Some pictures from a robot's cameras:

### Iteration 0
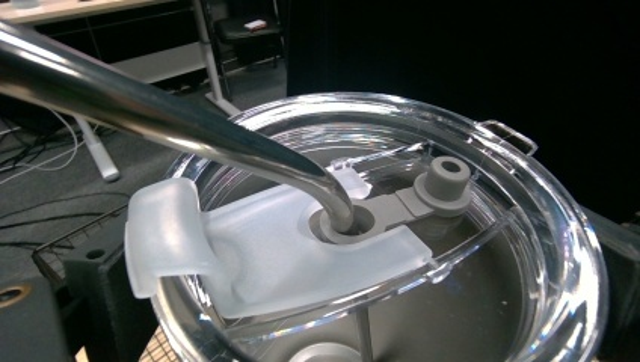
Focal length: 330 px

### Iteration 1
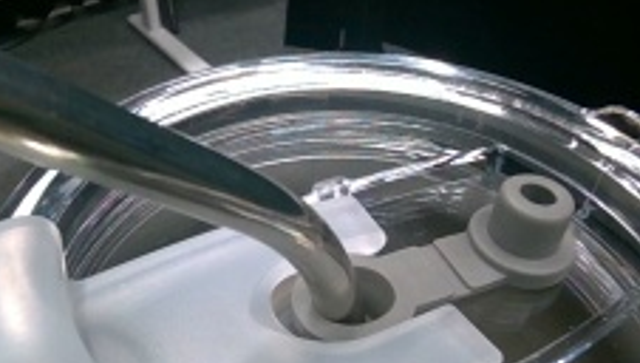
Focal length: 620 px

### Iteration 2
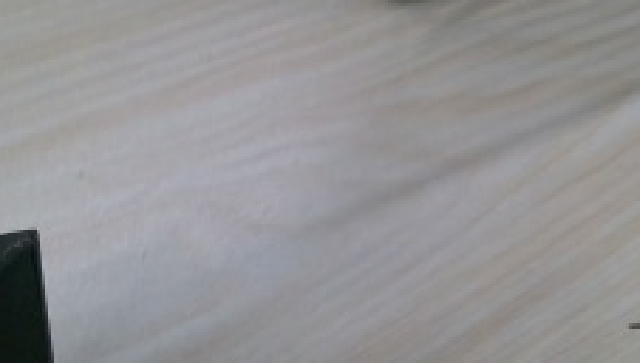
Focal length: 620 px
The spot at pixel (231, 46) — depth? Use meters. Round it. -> 0.2
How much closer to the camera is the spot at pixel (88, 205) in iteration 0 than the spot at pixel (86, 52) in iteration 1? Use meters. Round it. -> 0.6
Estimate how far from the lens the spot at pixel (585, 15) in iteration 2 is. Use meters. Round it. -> 0.2
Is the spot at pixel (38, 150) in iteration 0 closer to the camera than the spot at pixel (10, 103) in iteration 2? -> no
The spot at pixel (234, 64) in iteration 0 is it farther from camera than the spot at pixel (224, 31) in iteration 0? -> yes
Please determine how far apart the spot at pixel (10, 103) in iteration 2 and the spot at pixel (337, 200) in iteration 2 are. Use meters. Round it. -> 0.1
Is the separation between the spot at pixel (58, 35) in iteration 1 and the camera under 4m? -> yes
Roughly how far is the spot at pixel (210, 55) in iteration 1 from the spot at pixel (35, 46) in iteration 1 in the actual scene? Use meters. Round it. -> 0.6
